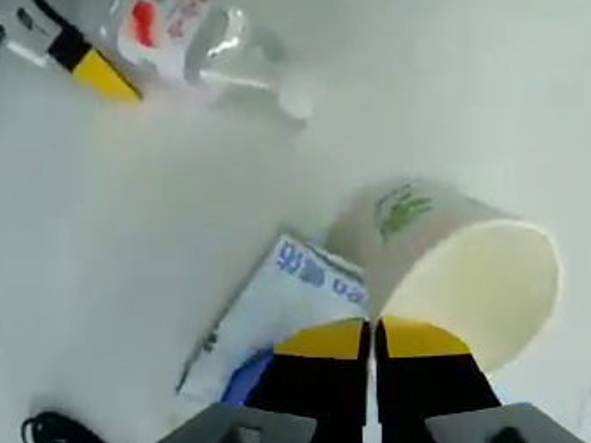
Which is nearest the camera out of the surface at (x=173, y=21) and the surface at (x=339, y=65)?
The surface at (x=173, y=21).
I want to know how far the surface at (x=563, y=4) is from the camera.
19.8 cm.
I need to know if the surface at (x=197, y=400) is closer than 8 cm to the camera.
No.
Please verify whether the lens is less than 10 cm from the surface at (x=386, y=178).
No.
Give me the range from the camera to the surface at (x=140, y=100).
21.3 cm.
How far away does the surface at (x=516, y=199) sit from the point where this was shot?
20.0 cm.
